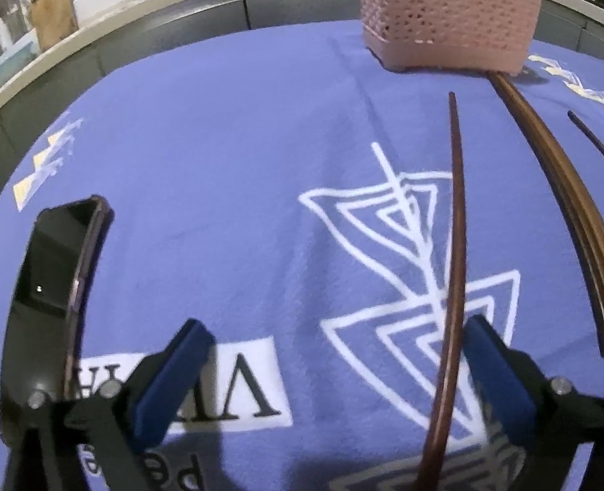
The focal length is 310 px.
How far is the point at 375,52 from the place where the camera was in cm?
23.1

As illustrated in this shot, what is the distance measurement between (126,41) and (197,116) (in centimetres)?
58.1

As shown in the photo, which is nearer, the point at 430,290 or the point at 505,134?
the point at 430,290

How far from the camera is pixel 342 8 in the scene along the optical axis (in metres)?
0.60

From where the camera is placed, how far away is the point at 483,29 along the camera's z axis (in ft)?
0.58

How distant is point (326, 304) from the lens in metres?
0.12

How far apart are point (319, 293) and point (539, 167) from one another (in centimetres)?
15.3

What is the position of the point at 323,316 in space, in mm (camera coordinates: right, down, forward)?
(8, 27, 115)

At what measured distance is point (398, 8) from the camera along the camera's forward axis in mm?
172

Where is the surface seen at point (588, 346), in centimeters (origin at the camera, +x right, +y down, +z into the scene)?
(12.6, 4.6, 8.7)

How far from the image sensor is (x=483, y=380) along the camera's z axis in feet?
0.27

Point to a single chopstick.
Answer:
(453, 305)

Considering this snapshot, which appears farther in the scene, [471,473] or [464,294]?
[464,294]

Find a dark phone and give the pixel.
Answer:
(53, 260)

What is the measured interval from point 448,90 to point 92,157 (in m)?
0.29

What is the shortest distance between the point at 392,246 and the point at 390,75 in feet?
0.54

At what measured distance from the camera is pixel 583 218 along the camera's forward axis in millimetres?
115

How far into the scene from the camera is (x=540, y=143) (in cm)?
14.9

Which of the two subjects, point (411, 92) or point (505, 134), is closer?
point (505, 134)
